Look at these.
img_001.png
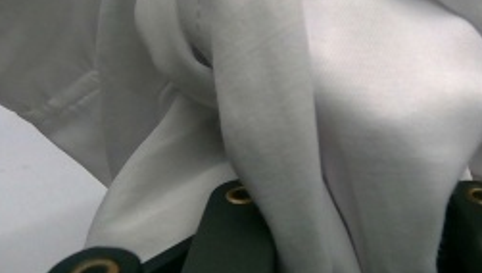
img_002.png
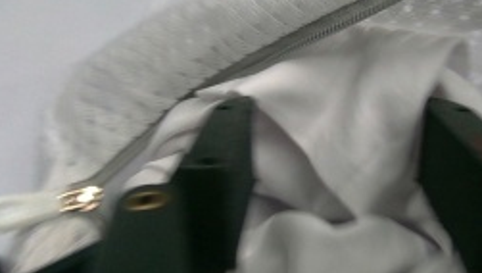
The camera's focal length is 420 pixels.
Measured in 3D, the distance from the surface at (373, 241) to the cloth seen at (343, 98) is 4.0 centimetres.
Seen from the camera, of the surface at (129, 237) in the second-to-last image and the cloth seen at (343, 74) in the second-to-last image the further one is the surface at (129, 237) in the second-to-last image.
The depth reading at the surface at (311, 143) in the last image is 11.4 centimetres.
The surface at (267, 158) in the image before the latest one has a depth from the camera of 6.7 centimetres.
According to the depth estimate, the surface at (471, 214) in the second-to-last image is 6.5 centimetres from the camera.
